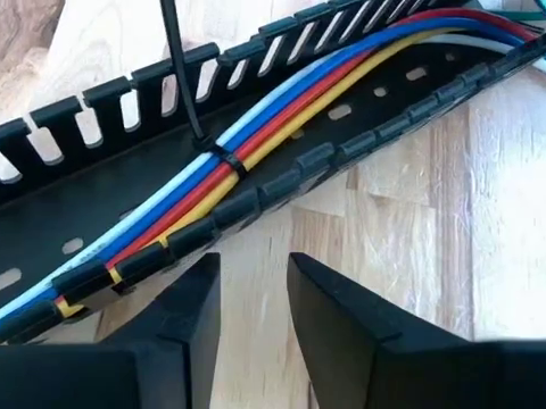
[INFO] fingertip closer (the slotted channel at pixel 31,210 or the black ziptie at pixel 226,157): the black ziptie
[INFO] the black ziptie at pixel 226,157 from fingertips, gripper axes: left by 10 mm / up by 29 mm / forward by 26 mm
